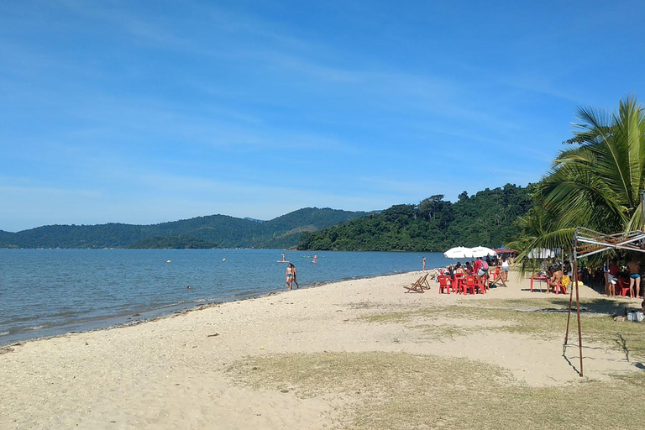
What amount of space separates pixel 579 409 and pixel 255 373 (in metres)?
4.57

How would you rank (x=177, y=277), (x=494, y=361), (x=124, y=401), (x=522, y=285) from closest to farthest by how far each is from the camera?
(x=124, y=401) < (x=494, y=361) < (x=522, y=285) < (x=177, y=277)

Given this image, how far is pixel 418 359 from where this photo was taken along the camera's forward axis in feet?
27.5

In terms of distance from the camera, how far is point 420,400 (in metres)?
6.15

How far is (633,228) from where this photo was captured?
425 inches

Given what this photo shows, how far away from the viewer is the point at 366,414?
5.75m

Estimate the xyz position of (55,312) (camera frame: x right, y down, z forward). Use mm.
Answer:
(-10378, 3808, 19469)

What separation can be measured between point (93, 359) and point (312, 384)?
5000 millimetres

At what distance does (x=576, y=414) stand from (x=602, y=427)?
426 millimetres

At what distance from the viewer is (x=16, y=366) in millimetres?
9102

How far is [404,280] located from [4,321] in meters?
22.4

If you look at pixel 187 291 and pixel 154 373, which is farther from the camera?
pixel 187 291

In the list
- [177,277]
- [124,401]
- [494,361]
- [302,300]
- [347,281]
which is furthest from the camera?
[177,277]

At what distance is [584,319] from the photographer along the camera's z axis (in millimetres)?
11859

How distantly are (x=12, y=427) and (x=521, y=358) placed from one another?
23.9 ft

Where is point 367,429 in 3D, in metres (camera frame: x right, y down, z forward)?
(0.47, 2.25, 5.24)

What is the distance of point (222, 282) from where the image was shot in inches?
1384

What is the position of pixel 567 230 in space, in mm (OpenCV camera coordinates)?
(5632, 357, 11508)

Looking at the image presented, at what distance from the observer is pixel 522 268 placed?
13500mm

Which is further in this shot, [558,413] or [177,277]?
[177,277]

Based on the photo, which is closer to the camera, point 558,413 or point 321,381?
point 558,413

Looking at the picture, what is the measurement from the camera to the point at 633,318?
36.8 ft

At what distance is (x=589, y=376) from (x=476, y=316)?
634 centimetres
